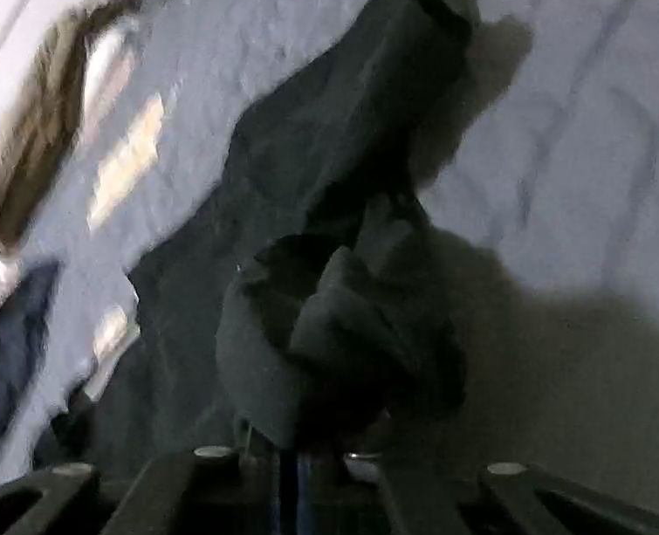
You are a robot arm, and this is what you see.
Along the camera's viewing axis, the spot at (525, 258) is 238 mm out.
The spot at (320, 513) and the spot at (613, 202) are 166 mm apart.
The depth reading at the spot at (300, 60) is 514 mm.
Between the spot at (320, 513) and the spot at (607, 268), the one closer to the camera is the spot at (320, 513).
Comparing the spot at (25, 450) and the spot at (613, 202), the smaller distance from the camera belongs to the spot at (613, 202).
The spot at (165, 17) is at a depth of 1241 mm.
